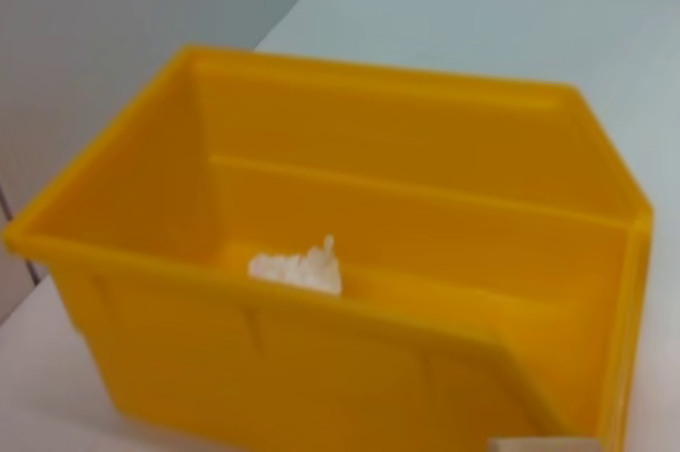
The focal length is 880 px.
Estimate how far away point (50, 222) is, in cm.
33.3
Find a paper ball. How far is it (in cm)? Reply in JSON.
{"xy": [300, 267], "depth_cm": 39.8}
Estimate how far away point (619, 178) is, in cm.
37.4
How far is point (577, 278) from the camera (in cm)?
39.8
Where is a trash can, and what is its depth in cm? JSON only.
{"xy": [351, 220], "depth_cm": 43.3}
